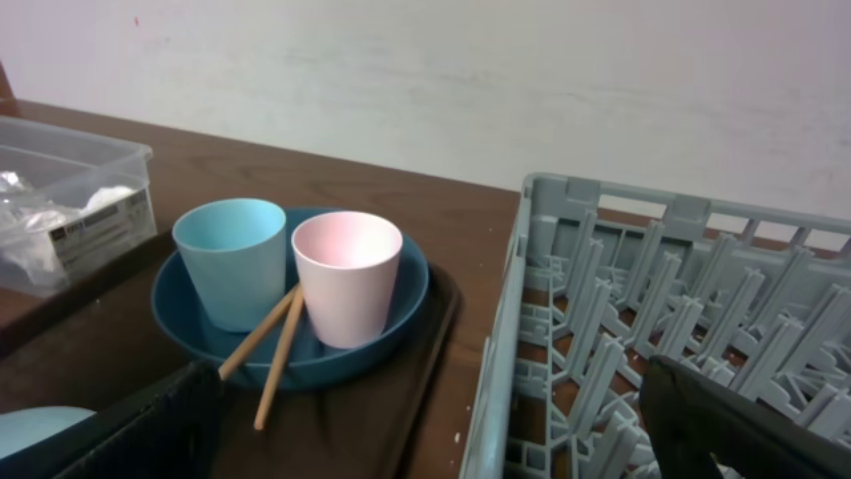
Input: Measuring the gap starting at the gripper and ending at the light-blue cup located at (229, 233), which direction would the ruler point, from the camera's view, right or left?
Output: left
Input: From the middle of the image, which direction, left or right, should a sideways sweep go so that it meets the light-blue cup located at (229, 233) on its way to the border?
Output: left
